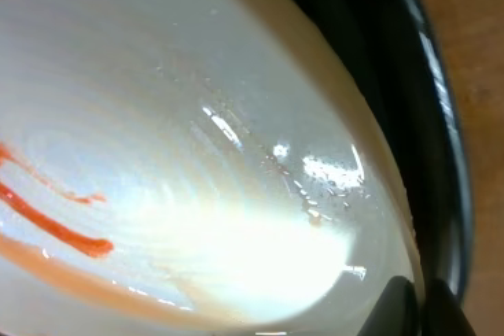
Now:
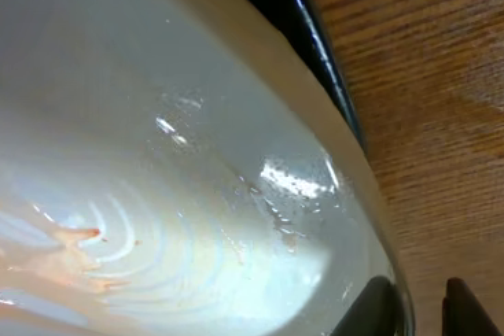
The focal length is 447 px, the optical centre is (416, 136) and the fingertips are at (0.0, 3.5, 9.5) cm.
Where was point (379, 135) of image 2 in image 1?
[474, 165]
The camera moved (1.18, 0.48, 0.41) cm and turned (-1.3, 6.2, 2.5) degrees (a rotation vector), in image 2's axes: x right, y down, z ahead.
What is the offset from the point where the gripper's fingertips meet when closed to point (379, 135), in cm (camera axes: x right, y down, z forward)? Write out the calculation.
Same point in image 1: (474, 165)
Lens distortion: small
With the camera's turn undone = (474, 165) rotated by (1.3, -6.2, -2.5) degrees = (426, 153)
Disparity in x = 426 − 379 = 47 px
Pixels from centre = 426 − 416 = 10 px
Depth = (focal length × move right − pixels from centre × move ahead) / disparity = (447 × 1.18 − 10 × 0.41) / 47 = (527.46 − 4.1) / 47 = 523.36 / 47 = 11.1 cm
Right of the camera = (x − centre x) × depth / focal length = (379 − 416) × 11.1 / 447 = -0.9 cm
Down from the camera = (y − centre y) × depth / focal length = (135 − 136) × 11.1 / 447 = 0.0 cm
From the fingertips = (right, down, depth) − fingertips = (-0.9, 0.0, 11.1) − (0.0, 3.5, 9.5) = (-0.9, -3.5, 1.6) cm
Is that point where the fingertips would close? no
